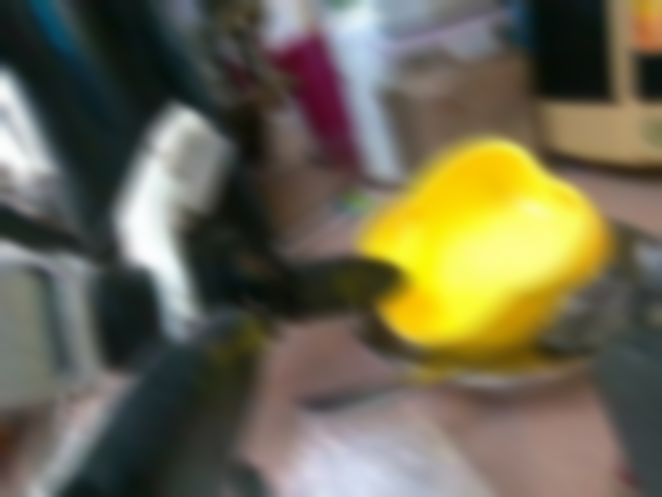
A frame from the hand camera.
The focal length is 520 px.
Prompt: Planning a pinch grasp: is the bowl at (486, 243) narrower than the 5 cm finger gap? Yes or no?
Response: No

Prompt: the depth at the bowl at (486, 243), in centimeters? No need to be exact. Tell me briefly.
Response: It's roughly 27 cm from the lens.

